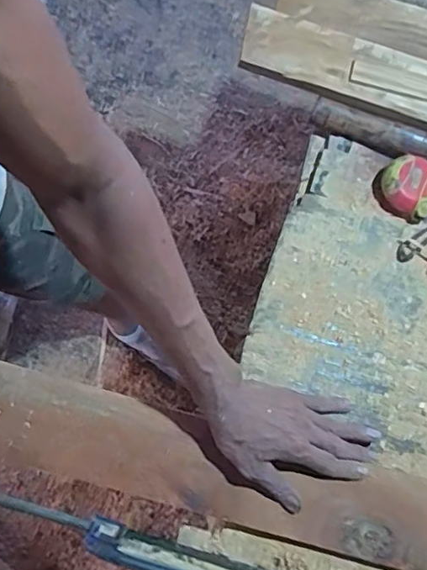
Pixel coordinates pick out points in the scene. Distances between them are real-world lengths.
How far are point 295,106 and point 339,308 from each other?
3.207 feet

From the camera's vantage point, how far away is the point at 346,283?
0.697 m

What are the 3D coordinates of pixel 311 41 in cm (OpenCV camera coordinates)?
(12.2, -30.5, 71.9)

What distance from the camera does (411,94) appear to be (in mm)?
713

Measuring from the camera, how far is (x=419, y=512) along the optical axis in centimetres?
61.8

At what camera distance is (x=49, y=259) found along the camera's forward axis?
73.2cm

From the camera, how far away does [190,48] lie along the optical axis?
5.163 feet

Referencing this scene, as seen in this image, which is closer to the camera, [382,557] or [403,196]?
[382,557]

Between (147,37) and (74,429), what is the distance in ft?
4.090

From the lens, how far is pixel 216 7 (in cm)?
159.6

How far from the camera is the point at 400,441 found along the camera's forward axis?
2.153ft

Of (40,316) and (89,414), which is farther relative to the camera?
(40,316)

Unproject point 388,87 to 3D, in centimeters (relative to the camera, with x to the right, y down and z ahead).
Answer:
(21.6, -24.5, 71.2)

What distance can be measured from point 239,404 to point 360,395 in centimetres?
16.4

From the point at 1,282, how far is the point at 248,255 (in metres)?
0.806

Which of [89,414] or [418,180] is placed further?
[418,180]

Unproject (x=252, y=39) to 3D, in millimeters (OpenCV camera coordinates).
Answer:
(48, -305, 707)

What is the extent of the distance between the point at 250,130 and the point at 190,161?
18.3 centimetres

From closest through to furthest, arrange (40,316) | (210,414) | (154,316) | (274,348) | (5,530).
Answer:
(154,316) < (210,414) < (274,348) < (5,530) < (40,316)

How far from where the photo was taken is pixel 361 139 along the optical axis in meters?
0.739

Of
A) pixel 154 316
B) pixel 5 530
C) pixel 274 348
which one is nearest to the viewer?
pixel 154 316

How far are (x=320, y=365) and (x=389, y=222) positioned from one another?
0.671 feet

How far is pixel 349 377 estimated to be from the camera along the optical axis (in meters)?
0.670
